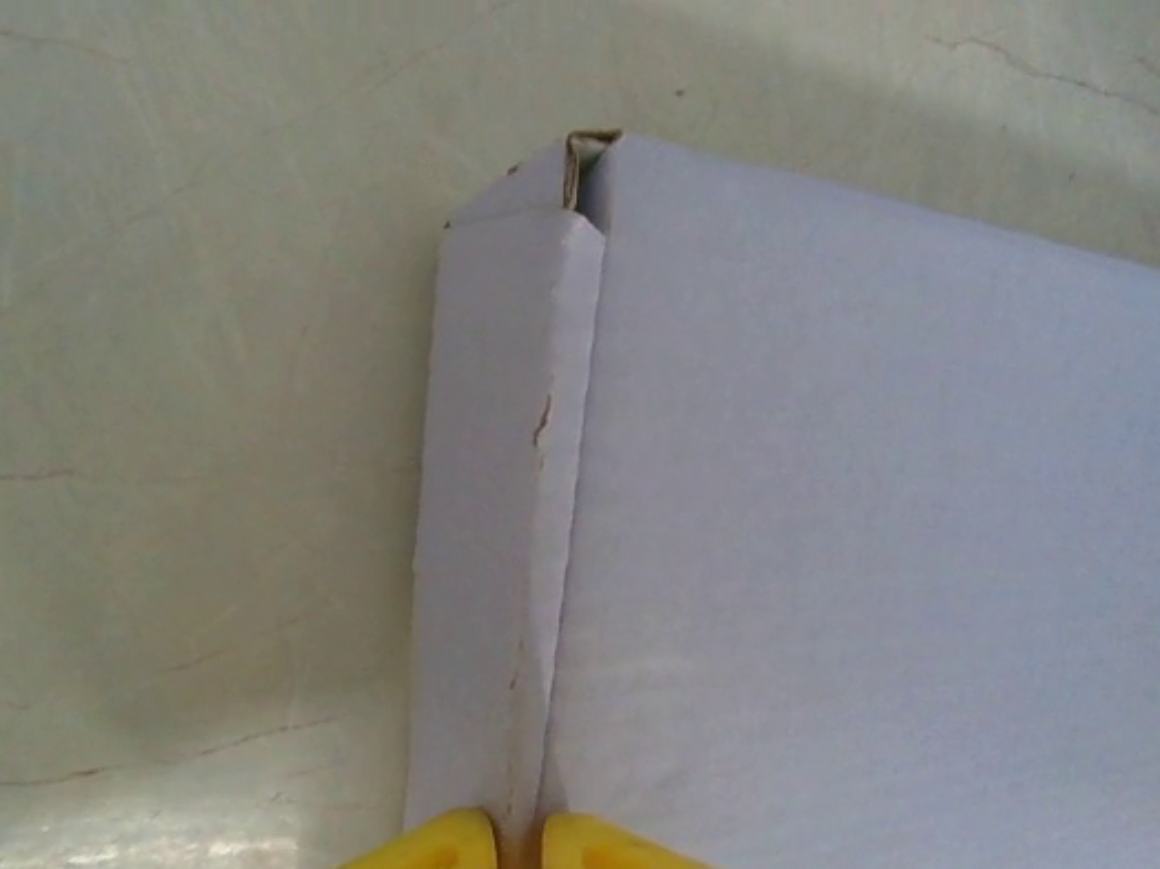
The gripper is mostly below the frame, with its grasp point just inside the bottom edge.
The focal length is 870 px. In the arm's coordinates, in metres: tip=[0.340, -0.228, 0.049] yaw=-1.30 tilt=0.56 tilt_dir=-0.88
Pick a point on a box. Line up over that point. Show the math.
Box: at (826, 559)
Going straight down, the gripper lands at: (439, 779)
Offset right in the image ≈ 0.044 m
Offset up in the image ≈ 0.028 m
Image right, in the arm's axes = (cos(yaw), sin(yaw)) = (cos(-1.30), sin(-1.30)) = (0.267, -0.964)
Image up, in the arm's axes = (-sin(yaw), cos(yaw)) = (0.964, 0.267)
Move = offset right × image right + offset up × image up = 0.044 × (0.267, -0.964) + 0.028 × (0.964, 0.267) = (0.039, -0.035) m
Goal = tip + move = (0.340, -0.228) + (0.039, -0.035) = (0.379, -0.263) m
Distance to move = √(0.039² + (-0.035)²) = 0.052 m
Lined up already (within 0.02 m)? 0.052 ≥ 0.02, so no
